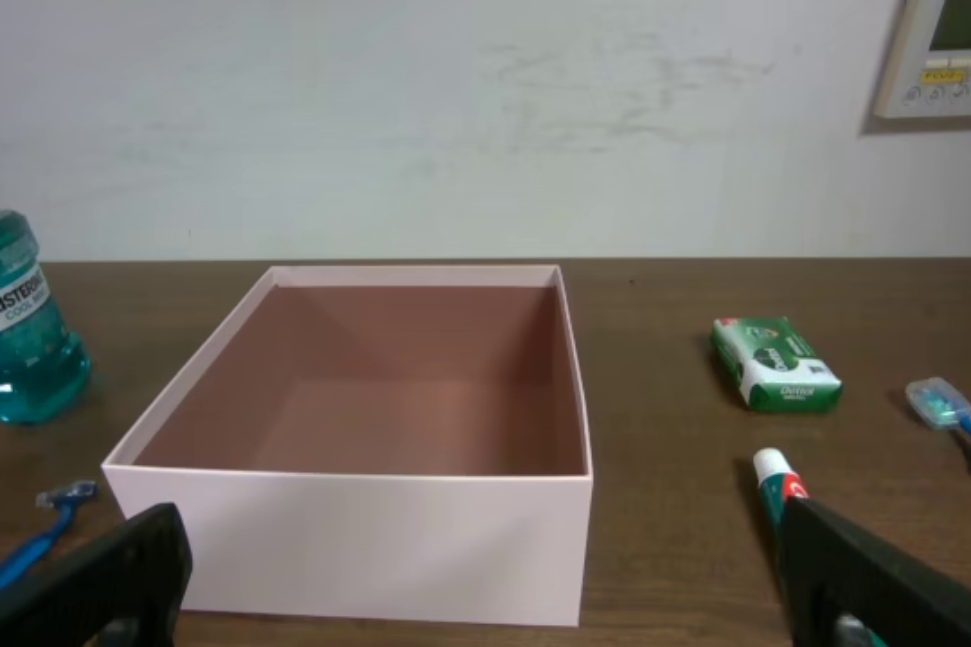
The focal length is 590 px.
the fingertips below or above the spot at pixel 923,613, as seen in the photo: Above.
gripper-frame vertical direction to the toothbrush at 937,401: Down.
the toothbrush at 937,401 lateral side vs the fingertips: Right.
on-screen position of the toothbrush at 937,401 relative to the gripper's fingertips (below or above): Above.
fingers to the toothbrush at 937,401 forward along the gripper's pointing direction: 10 in.
